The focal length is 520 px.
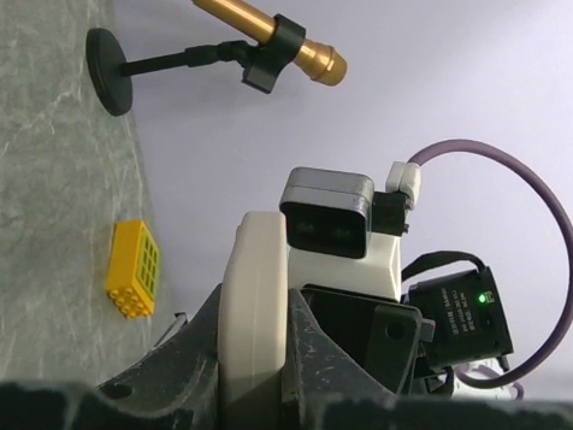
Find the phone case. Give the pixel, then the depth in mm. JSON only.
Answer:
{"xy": [254, 292], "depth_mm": 103}

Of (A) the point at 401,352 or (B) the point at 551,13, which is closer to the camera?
(A) the point at 401,352

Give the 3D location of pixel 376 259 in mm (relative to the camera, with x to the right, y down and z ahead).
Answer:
(44, 22, 257)

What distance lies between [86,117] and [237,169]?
26.4 centimetres

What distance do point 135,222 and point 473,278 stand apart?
1.411 ft

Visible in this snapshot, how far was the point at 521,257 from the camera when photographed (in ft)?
2.769

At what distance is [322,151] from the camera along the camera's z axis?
0.802 metres

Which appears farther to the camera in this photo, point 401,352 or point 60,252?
point 60,252

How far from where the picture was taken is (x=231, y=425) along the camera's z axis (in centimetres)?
9.2

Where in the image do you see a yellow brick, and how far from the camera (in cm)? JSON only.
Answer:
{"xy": [135, 269], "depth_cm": 57.8}

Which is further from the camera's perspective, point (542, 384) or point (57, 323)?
point (542, 384)

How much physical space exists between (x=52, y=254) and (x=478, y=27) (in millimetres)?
664

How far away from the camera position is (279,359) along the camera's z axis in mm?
94

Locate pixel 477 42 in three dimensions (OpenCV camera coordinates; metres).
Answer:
(0.284, -0.255, 0.780)

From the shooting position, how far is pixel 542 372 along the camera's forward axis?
88.5 cm

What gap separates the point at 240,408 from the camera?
0.301ft

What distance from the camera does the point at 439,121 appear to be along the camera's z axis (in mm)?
798

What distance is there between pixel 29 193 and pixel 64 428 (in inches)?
18.20

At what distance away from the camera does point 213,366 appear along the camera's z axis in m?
0.089
